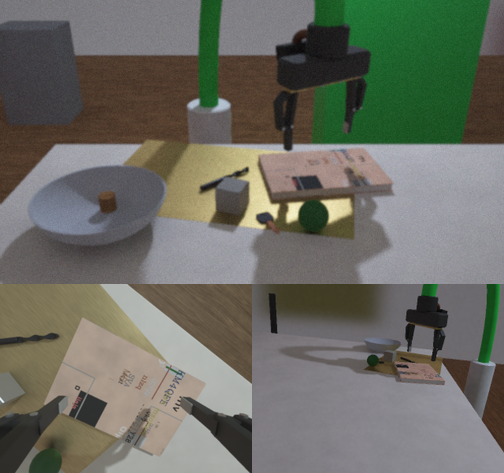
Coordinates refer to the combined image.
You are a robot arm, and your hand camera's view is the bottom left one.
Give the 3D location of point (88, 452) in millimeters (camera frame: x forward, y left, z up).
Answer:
(198, 59, -115)

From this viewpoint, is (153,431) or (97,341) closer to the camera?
(97,341)

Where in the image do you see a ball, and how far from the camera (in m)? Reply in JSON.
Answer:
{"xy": [45, 466], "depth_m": 0.158}

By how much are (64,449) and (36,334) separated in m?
0.171

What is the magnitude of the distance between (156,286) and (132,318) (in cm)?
106.1

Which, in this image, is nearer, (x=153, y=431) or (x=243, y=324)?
(x=153, y=431)

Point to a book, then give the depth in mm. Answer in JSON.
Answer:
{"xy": [122, 388], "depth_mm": 167}

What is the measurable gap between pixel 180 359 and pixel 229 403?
10.2 cm

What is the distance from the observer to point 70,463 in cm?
19.9

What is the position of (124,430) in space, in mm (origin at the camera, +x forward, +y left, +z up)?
(180, 2, -72)

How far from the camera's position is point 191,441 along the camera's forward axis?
0.681 feet

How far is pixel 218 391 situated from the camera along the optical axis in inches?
7.60

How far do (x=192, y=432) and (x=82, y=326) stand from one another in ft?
0.718

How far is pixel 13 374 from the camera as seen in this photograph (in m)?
0.163

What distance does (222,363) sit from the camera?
184mm

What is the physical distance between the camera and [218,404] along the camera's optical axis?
0.198 metres

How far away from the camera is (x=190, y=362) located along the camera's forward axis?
0.180 metres

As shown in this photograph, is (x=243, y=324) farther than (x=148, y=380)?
Yes

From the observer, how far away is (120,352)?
15.6 cm
